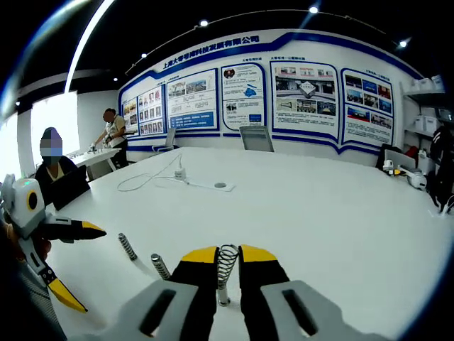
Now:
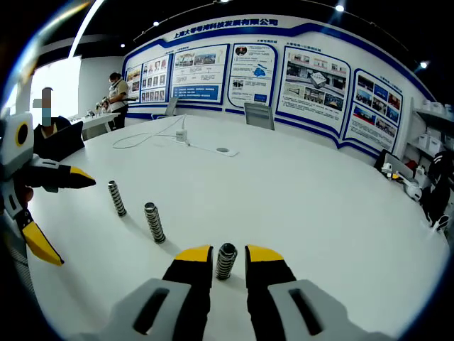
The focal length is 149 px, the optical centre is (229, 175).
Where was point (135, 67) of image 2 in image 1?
[130, 101]
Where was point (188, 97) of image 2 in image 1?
[185, 126]
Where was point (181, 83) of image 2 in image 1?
[176, 113]
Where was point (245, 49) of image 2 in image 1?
[232, 71]
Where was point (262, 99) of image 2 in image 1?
[257, 118]
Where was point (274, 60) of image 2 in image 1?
[262, 78]
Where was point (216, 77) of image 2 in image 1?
[209, 103]
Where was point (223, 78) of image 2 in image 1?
[217, 103]
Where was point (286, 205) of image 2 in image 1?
[280, 236]
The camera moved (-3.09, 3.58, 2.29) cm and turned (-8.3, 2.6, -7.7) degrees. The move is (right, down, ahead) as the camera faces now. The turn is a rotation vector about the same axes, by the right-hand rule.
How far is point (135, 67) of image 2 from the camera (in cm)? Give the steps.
In image 1: (130, 101)
Lens distortion: too large to triangulate
Estimated depth ≈ 254.6 cm
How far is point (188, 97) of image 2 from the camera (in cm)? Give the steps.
In image 1: (185, 126)
Lens distortion: too large to triangulate
Estimated depth ≈ 236.0 cm
